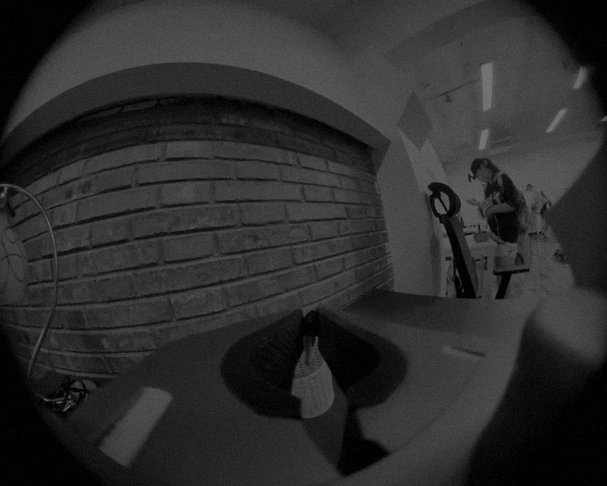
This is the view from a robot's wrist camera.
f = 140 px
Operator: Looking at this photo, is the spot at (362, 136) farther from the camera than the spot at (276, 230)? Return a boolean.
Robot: True
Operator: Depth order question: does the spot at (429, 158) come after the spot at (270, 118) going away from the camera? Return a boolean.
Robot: True
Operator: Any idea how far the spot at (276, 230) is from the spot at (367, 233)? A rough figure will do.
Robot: 39 centimetres.
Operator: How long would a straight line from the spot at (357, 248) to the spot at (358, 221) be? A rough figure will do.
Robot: 11 centimetres.
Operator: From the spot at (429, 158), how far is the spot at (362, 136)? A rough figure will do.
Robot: 122 centimetres.
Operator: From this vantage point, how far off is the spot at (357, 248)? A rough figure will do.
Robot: 52 centimetres.
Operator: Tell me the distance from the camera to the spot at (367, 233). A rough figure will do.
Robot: 56 centimetres.
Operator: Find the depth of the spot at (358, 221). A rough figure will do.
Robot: 54 centimetres.
